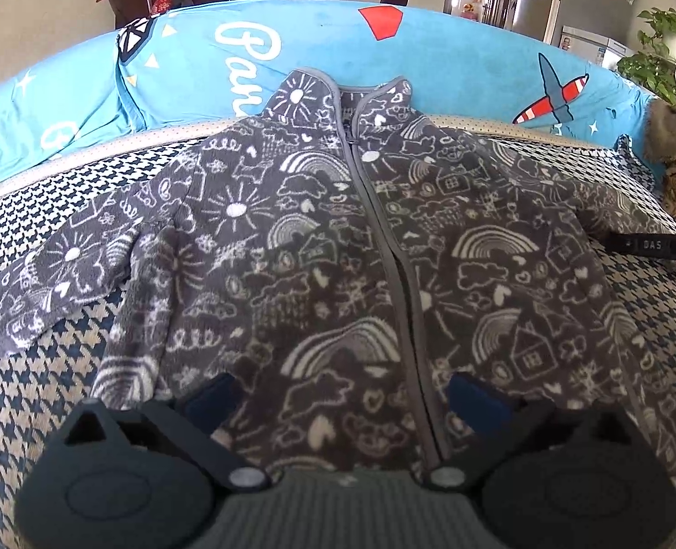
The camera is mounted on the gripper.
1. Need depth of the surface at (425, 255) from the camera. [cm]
approx. 22 centimetres
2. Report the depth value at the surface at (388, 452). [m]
approx. 0.14 metres
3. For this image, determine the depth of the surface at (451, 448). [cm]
approx. 14 centimetres
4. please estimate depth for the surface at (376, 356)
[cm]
approx. 17 centimetres
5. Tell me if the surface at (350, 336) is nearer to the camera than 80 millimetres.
no
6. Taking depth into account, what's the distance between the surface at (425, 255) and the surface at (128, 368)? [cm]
approx. 19 centimetres
